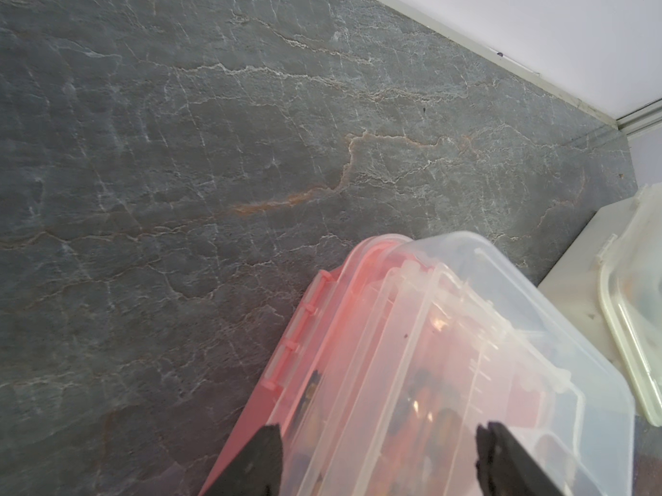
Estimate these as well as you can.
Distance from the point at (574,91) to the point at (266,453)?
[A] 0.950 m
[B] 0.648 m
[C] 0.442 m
B
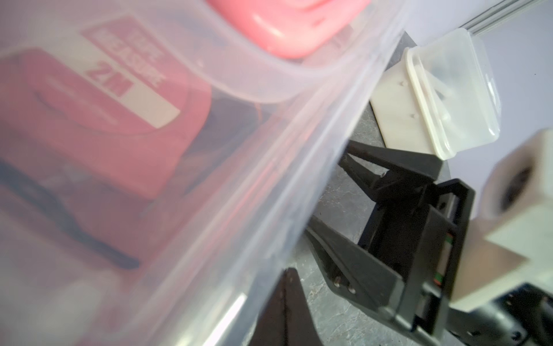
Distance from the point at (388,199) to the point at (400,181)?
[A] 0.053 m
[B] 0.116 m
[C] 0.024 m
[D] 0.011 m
C
